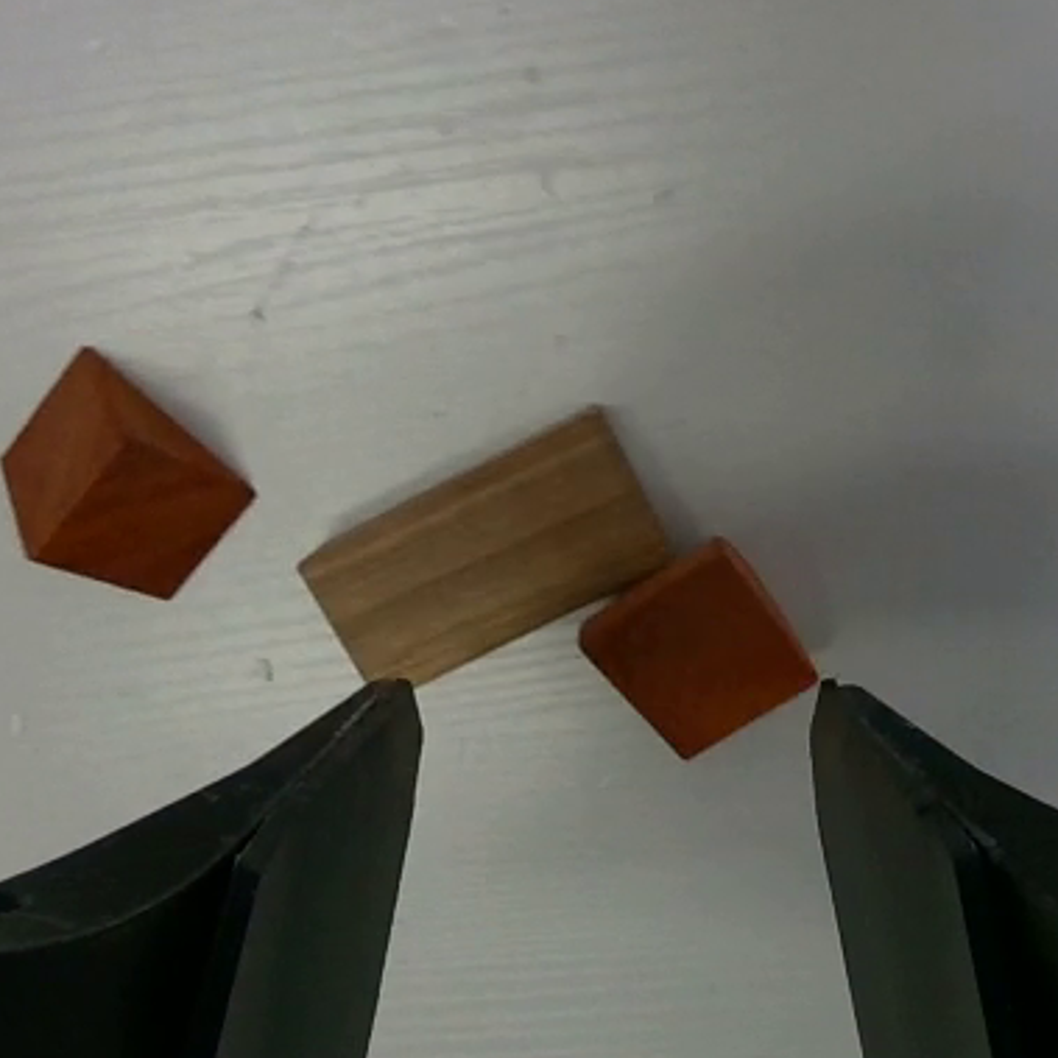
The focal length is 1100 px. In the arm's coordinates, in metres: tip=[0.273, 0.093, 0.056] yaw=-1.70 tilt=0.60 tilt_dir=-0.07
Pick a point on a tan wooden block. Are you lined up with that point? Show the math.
Tan wooden block: at (548, 529)
Spot straight below the gripper: (623, 617)
Gap right in the image ≈ -0.013 m
Gap up in the image ≈ 0.013 m
Image right, in the arm's axes = (cos(yaw), sin(yaw)) = (cos(-1.70), sin(-1.70)) = (-0.129, -0.992)
Image up, in the arm's axes = (-sin(yaw), cos(yaw)) = (0.992, -0.129)
Move = gap right × image right + gap up × image up = -0.013 × (-0.129, -0.992) + 0.013 × (0.992, -0.129) = (0.015, 0.011) m
Goal = tip + move = (0.273, 0.093) + (0.015, 0.011) = (0.288, 0.104) m
Length of the move = √(0.015² + 0.011²) = 0.019 m
Lined up (within 0.02 m)? 0.019 < 0.02, so yes
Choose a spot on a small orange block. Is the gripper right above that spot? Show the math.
Small orange block: at (696, 643)
Spot straight below the gripper: (623, 617)
Gap right in the image ≈ 0.013 m
Gap up in the image ≈ -0.005 m
Image right, in the arm's axes = (cos(yaw), sin(yaw)) = (cos(-1.70), sin(-1.70)) = (-0.129, -0.992)
Image up, in the arm's axes = (-sin(yaw), cos(yaw)) = (0.992, -0.129)
Move = gap right × image right + gap up × image up = 0.013 × (-0.129, -0.992) + (-0.005) × (0.992, -0.129) = (-0.007, -0.012) m
Goal = tip + move = (0.273, 0.093) + (-0.007, -0.012) = (0.266, 0.081) m
Length of the move = √((-0.007)² + (-0.012)²) = 0.014 m
Lined up (within 0.02 m)? 0.014 < 0.02, so yes
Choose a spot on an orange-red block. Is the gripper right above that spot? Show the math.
Orange-red block: at (127, 501)
Spot straight below the gripper: (623, 617)
Gap right in the image ≈ -0.086 m
Gap up in the image ≈ 0.019 m
Image right, in the arm's axes = (cos(yaw), sin(yaw)) = (cos(-1.70), sin(-1.70)) = (-0.129, -0.992)
Image up, in the arm's axes = (-sin(yaw), cos(yaw)) = (0.992, -0.129)
Move = gap right × image right + gap up × image up = -0.086 × (-0.129, -0.992) + 0.019 × (0.992, -0.129) = (0.030, 0.083) m
Goal = tip + move = (0.273, 0.093) + (0.030, 0.083) = (0.303, 0.176) m
Length of the move = √(0.030² + 0.083²) = 0.088 m
Lined up (within 0.02 m)? 0.088 ≥ 0.02, so no
